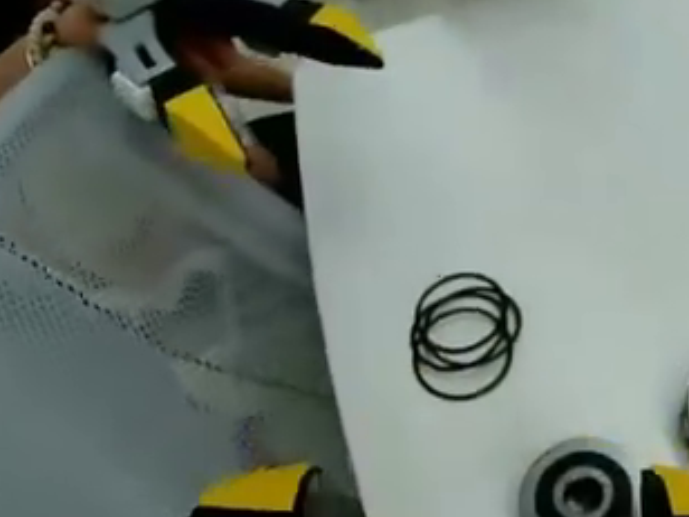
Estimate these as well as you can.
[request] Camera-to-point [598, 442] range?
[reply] 5.3 inches
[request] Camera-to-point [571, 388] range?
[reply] 6.5 inches
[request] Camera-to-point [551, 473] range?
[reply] 5.3 inches
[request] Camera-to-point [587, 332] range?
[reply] 7.0 inches
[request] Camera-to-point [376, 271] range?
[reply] 9.9 inches
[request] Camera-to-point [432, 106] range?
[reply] 13.3 inches
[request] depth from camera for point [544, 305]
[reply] 7.7 inches
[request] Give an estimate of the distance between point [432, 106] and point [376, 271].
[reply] 6.1 inches
